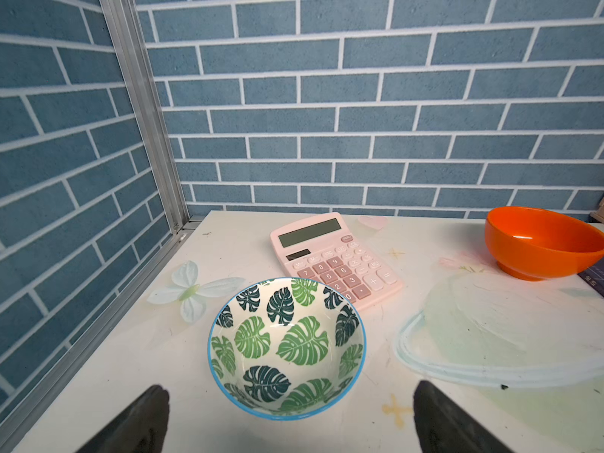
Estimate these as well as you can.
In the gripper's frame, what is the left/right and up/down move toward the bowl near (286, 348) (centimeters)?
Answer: 0.3 centimeters to the left, then 10.6 centimeters down
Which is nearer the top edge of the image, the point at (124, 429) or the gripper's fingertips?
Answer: the gripper's fingertips
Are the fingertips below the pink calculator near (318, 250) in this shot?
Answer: yes
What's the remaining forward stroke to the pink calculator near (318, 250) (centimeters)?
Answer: 23.2 centimeters
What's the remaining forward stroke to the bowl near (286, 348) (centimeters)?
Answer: 11.2 centimeters
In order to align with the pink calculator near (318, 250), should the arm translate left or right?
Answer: right
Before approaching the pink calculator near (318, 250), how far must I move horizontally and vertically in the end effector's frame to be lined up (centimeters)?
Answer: 3.8 centimeters to the right, then 7.4 centimeters down
